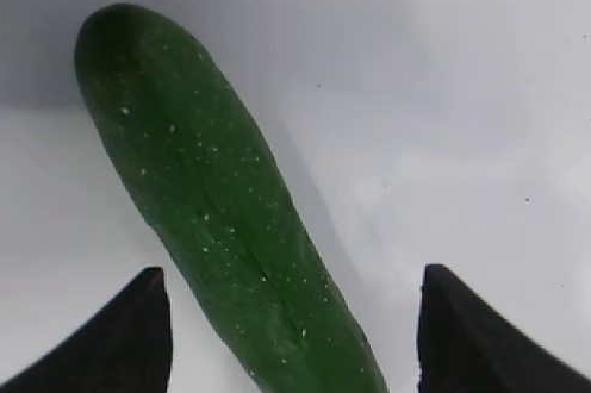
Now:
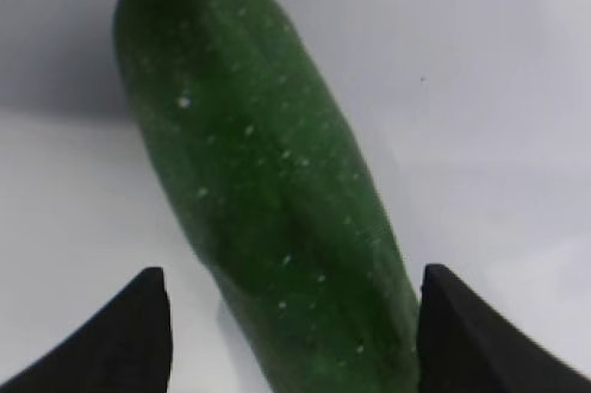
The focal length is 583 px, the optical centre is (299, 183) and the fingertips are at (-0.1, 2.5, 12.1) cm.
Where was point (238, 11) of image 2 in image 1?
[162, 46]
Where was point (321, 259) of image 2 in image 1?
[231, 217]
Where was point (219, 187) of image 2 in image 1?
[154, 168]
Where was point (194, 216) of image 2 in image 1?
[139, 189]
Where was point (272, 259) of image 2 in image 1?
[195, 217]
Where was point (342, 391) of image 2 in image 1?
[253, 309]
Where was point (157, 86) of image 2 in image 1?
[106, 99]
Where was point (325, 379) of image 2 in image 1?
[240, 302]
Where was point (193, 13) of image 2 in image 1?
[129, 49]
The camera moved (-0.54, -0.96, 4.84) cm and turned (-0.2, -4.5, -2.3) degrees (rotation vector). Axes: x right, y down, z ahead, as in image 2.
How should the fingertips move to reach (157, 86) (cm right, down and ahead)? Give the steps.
Match in image 1: (106, 99)
Lens distortion: small
With the camera's turn undone = (106, 99) rotated by (0.2, 4.5, 2.3) degrees = (159, 92)
Shift in y = 92 - 86 = 6 px, too small to triangulate
Depth by eye: about 11.3 cm
Right of the camera = (x - centre x) * depth / focal length = (157 - 299) * 11.3 / 583 = -2.8 cm
Down from the camera = (y - centre y) * depth / focal length = (86 - 183) * 11.3 / 583 = -1.9 cm
Offset = (right, down, depth) - fingertips = (-2.8, -1.9, 11.3) - (-0.1, 2.5, 12.1) = (-2.7, -4.4, -0.8) cm
If I closed now, would that point be between the fingertips? no
